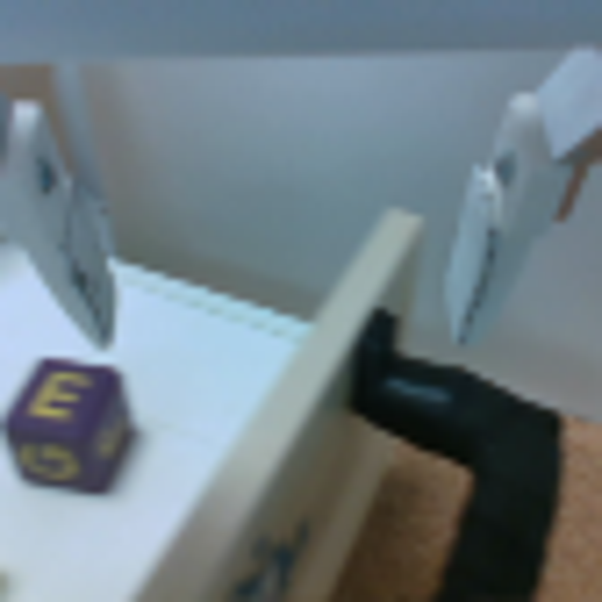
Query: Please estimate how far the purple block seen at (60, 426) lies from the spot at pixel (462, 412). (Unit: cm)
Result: 14.1 cm
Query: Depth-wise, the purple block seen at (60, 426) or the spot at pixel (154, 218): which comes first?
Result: the purple block seen at (60, 426)
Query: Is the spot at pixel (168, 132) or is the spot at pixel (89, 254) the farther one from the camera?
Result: the spot at pixel (168, 132)
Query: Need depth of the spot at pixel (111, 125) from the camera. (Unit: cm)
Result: 46.1 cm
